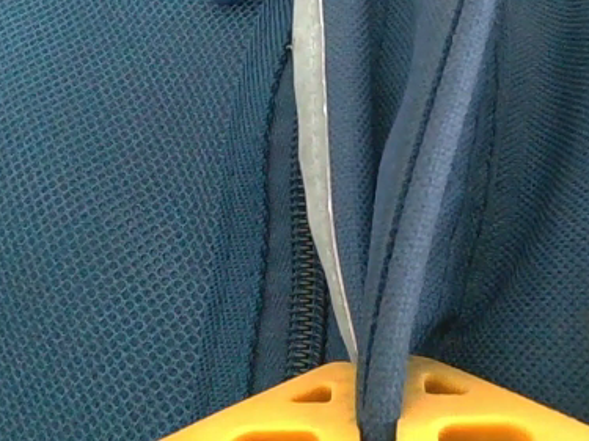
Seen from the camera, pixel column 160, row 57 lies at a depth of 127 millimetres.
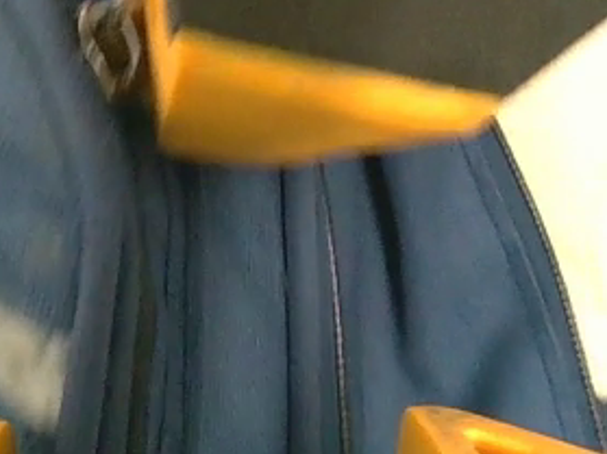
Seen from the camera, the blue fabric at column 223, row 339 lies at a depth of 129 millimetres.
